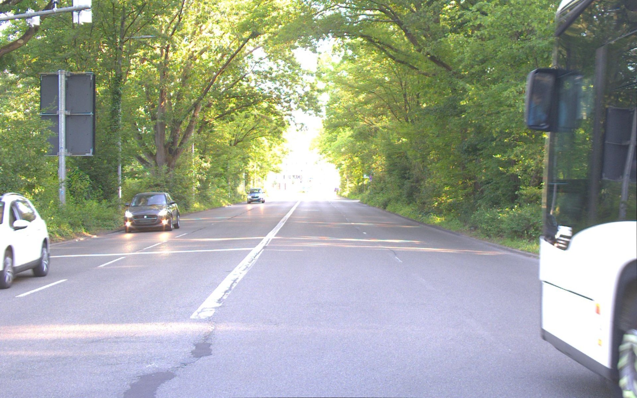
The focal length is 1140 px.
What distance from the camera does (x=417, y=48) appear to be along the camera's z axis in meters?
52.8

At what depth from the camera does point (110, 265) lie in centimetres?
2269

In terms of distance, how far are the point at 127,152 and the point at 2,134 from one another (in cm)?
1606

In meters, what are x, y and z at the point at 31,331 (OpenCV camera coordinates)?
(-3.12, 1.48, 12.43)

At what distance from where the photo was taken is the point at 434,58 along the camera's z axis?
44.0 m

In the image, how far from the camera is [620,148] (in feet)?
22.1

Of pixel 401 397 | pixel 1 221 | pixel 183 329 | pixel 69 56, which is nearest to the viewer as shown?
pixel 401 397

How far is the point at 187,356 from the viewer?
1015 cm

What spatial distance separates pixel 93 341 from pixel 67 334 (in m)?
0.77

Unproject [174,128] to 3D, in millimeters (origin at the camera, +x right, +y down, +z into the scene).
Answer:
(-8469, -3917, 67607)

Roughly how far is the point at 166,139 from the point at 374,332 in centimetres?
5686

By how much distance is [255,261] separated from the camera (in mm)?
21983

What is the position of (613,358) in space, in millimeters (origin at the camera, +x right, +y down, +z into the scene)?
(1804, 986, 6895)

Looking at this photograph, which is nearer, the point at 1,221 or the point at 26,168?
the point at 1,221

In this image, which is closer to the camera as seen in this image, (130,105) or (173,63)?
(130,105)

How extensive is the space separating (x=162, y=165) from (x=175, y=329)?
5735cm

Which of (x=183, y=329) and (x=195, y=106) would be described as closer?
(x=183, y=329)

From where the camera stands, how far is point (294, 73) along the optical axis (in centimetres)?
7872

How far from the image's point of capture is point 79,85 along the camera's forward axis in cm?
4191

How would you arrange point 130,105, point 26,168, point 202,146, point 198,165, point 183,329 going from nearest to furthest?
1. point 183,329
2. point 26,168
3. point 130,105
4. point 198,165
5. point 202,146

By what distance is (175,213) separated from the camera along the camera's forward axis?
42.2 meters

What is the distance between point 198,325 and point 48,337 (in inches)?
62.1

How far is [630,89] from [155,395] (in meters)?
3.89
